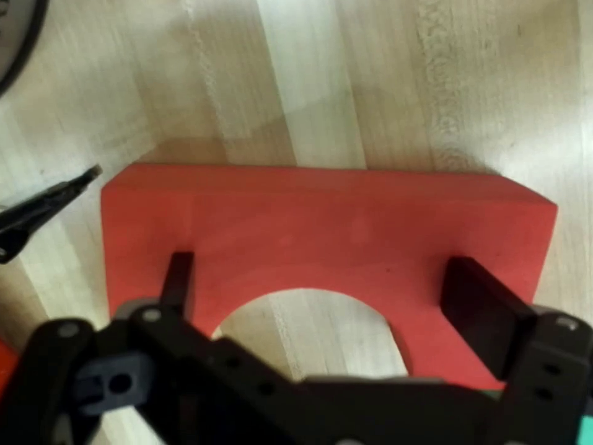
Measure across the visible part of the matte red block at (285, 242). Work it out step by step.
Real span ≈ 15.2 cm
Edges: (102, 207), (534, 291)
Span in pixels = √((534 − 102)² + (291 − 207)²) = 440 px
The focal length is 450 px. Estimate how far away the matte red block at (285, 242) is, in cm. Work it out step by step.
Distance from the camera = focal length × real span / span in pixels = 450 × 15.2 / 440 = 15.5 cm
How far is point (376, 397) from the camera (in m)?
0.090
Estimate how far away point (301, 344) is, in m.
0.215
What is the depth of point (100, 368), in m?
0.106
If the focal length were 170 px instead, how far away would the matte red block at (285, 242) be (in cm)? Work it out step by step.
Distance from the camera = focal length × real span / span in pixels = 170 × 15.2 / 440 = 5.9 cm
